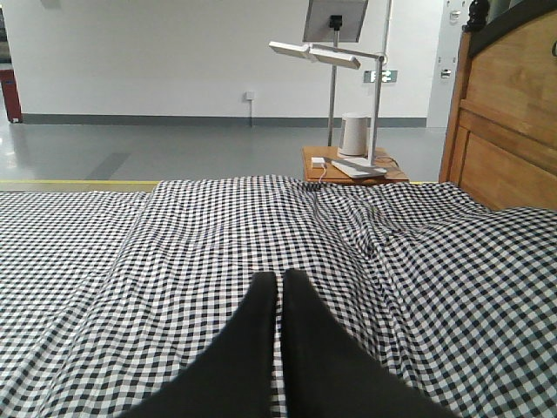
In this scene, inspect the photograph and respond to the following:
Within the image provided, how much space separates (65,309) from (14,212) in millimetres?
614

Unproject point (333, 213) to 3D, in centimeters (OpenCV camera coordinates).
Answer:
(15.7, 4.7, 125.4)

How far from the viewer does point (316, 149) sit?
82.26 inches

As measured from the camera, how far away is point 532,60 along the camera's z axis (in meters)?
1.008

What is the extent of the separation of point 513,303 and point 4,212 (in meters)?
1.366

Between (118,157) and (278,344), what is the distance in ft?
12.538

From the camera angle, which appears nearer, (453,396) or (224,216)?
(453,396)

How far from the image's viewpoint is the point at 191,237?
3.509 ft

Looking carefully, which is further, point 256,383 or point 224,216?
point 224,216

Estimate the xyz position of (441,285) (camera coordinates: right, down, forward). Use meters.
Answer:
(0.296, 0.160, 0.795)

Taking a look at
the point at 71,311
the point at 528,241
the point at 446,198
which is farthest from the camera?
the point at 446,198

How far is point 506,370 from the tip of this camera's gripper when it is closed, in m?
0.611

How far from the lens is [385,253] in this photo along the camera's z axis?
956 millimetres

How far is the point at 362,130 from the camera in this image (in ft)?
6.218

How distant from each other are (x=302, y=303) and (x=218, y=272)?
2.643 ft

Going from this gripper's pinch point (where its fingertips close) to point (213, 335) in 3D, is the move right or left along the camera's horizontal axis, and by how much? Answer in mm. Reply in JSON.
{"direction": "left", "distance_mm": 106}

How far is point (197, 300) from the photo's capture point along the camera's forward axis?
79.1 centimetres

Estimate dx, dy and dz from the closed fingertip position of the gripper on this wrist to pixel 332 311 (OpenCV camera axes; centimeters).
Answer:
(9.1, 16.5, 62.3)

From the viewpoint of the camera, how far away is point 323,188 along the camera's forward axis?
4.824ft

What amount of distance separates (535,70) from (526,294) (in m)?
0.594

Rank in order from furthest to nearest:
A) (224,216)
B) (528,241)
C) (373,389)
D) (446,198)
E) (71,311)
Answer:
(446,198)
(224,216)
(71,311)
(528,241)
(373,389)

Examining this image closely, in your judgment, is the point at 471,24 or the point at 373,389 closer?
the point at 373,389

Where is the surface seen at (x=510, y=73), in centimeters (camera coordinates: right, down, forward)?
(58.7, -31.7, 110.6)

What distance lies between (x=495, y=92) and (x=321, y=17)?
1.016m

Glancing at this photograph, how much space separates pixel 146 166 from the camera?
11.232ft

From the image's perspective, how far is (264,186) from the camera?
133.9cm

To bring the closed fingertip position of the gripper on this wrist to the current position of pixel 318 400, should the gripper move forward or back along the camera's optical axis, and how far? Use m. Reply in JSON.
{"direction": "back", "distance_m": 0.059}
